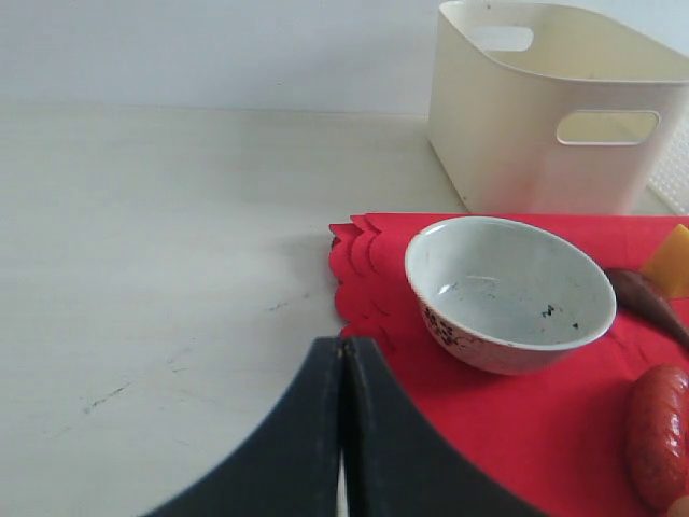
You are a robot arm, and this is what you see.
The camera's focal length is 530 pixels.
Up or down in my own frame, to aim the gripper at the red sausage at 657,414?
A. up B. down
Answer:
B. down
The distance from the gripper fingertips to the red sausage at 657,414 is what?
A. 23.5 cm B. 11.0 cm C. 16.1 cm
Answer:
A. 23.5 cm
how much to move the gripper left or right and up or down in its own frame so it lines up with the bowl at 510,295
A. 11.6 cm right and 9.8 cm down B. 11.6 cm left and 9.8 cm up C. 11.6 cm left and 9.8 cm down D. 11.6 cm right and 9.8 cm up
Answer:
A. 11.6 cm right and 9.8 cm down
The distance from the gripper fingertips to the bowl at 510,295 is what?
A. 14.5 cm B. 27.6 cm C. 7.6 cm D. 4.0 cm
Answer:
B. 27.6 cm
